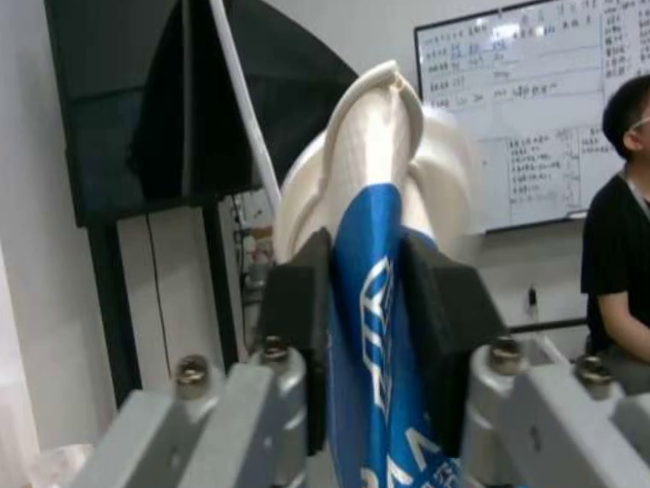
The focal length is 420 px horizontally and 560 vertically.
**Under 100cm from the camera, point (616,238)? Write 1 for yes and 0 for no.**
0

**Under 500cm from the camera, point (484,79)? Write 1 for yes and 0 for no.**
1

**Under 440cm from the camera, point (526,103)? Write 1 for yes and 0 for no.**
1

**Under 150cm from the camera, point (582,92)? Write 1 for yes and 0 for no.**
0

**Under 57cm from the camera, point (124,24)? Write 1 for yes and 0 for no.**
0

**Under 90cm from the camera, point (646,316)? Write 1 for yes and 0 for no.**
0

